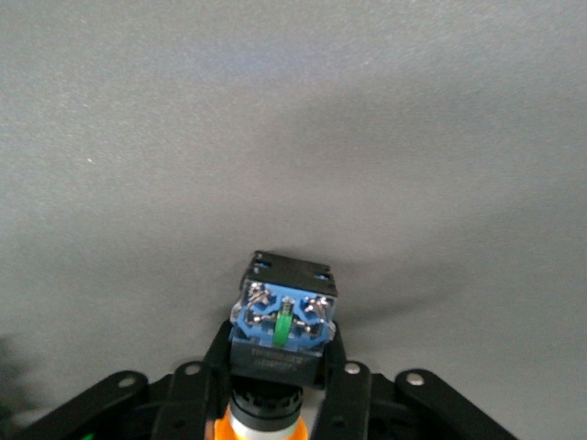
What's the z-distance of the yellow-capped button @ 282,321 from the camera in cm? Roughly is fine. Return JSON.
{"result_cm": 13}
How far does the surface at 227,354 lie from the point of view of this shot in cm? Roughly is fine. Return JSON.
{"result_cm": 13}
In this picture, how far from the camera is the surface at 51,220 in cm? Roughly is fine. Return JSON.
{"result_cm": 14}
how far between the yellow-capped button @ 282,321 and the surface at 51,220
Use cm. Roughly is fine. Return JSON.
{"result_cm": 10}
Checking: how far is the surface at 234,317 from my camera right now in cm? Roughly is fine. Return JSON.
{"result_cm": 13}
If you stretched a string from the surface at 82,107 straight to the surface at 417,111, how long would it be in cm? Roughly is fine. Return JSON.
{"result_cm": 12}
